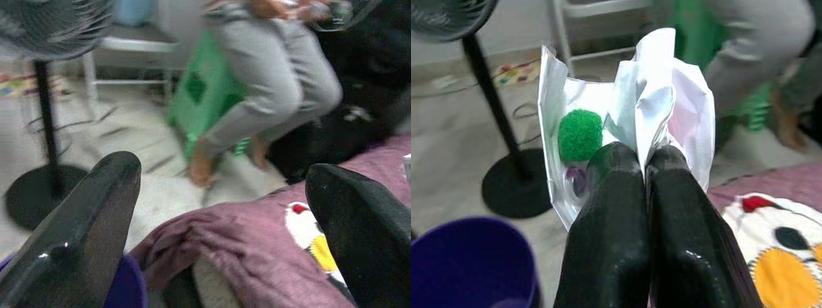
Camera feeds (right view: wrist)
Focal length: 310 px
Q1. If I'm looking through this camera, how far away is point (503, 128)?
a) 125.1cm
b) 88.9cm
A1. b)

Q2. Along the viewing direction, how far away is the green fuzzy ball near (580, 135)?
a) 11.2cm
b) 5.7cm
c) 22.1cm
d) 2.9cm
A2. a)

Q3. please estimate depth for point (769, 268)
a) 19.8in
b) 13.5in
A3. b)

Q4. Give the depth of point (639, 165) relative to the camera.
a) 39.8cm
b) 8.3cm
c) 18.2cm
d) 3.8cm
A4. b)

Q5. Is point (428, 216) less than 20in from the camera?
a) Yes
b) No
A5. b)

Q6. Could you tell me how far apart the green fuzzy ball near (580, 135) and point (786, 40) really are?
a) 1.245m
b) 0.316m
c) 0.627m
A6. c)

